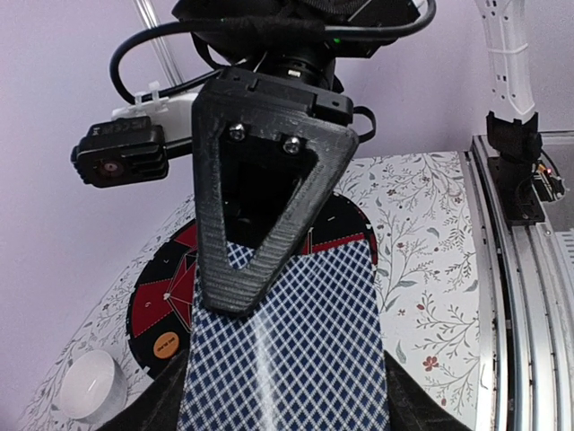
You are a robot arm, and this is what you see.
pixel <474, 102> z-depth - 57 centimeters
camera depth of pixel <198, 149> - 10 centimeters
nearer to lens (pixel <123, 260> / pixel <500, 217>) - pixel <500, 217>
